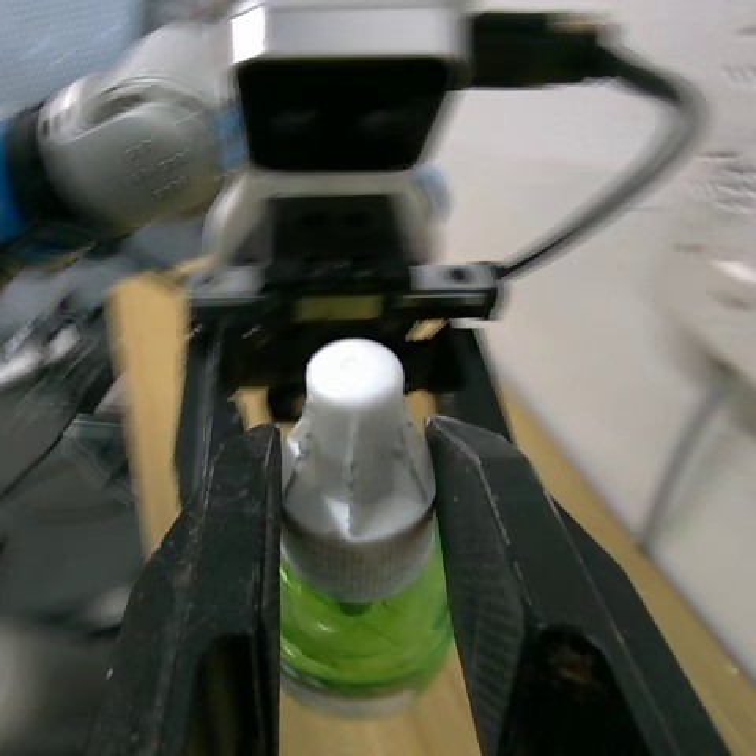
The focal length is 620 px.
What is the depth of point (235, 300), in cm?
14.8
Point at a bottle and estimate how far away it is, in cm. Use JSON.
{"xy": [367, 633], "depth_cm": 10.3}
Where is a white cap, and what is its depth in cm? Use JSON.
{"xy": [356, 463], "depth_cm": 8.6}
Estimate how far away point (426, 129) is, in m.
0.14
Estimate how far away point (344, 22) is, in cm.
11.3
